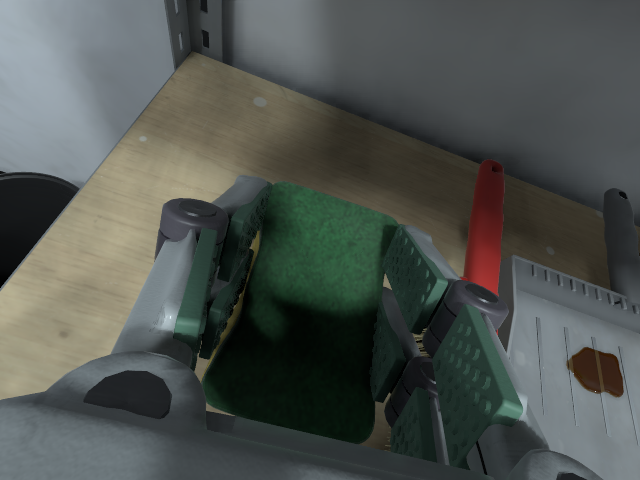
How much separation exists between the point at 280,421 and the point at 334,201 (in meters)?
0.09

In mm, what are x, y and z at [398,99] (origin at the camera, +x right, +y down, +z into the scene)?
(89, -159, 383)

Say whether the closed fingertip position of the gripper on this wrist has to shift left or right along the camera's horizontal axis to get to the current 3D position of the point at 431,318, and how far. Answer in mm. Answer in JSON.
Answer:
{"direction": "right", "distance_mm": 36}

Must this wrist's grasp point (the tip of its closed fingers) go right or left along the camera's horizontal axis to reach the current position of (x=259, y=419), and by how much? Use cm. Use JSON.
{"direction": "left", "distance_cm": 1.9}

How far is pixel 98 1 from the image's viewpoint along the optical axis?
375mm

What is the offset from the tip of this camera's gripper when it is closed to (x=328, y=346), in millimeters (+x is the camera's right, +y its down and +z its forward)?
(4, 26, -3)

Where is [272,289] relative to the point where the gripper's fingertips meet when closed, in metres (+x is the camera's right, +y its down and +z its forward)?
(-0.017, 0.005, 0.001)

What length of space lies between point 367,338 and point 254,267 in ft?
0.17

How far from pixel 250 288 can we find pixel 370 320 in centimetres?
4.8

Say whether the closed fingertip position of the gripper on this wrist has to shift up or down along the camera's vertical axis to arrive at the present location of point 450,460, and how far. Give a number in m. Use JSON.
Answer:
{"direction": "down", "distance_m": 0.029}

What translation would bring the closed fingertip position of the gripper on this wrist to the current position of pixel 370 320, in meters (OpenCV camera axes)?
(0.021, 0.018, 0.004)

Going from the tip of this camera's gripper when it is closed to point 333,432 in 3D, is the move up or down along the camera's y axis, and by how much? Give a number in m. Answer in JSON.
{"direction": "down", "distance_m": 0.051}

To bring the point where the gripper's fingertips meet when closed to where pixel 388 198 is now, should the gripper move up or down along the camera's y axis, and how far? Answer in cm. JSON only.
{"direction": "up", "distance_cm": 5.6}

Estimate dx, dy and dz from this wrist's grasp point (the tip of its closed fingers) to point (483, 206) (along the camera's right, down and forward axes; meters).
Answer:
(0.132, -0.041, 0.142)

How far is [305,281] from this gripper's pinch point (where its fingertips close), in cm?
0.9

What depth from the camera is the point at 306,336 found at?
0.13m

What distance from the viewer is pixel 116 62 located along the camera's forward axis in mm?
440

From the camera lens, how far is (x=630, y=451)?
0.915 feet

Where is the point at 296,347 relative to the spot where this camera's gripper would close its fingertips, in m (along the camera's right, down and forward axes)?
(-0.008, 0.026, -0.005)

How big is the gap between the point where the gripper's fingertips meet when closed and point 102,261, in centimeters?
20.2
